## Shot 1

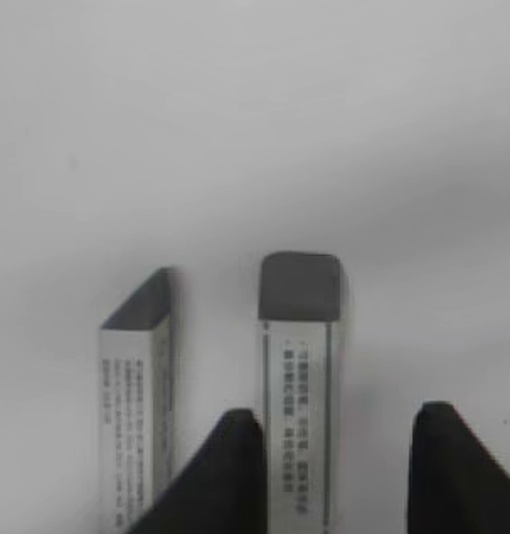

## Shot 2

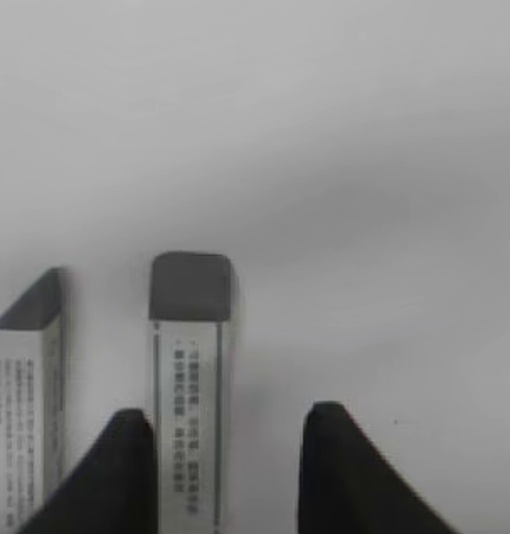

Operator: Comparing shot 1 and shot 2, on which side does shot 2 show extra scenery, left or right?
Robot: right
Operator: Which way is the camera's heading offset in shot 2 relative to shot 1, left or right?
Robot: right
